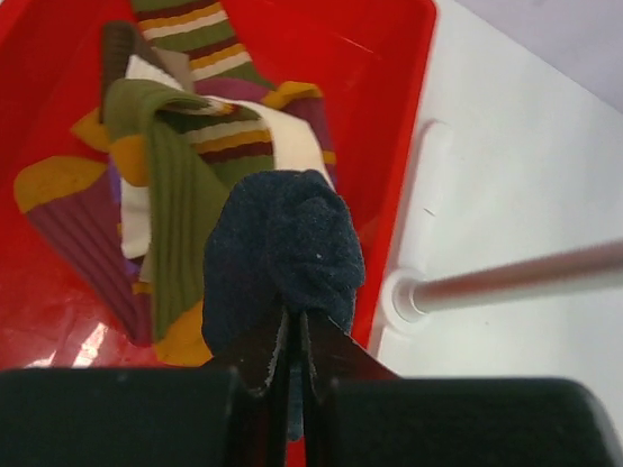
Is the camera more than 90 centimetres away from the spot at pixel [495, 43]?
nope
closest to cam between the spot at pixel [526, 292] and the red bin at [405, 34]?
the spot at pixel [526, 292]
Depth-wise, the navy sock at [283, 248] or the spot at pixel [507, 305]: which comes first?
the navy sock at [283, 248]
How much further from the lens than the spot at pixel [480, 436] is the spot at pixel [533, 342]? Answer in cm. No need to be exact.
about 40 centimetres
I'd like the distance from the camera to the spot at pixel [358, 149]. Answer in cm. No need to be exact.
about 41 centimetres
What's the 3D distance the navy sock at [283, 248] to the spot at pixel [434, 190]? Answer in cm. No need to be exact.
about 32 centimetres
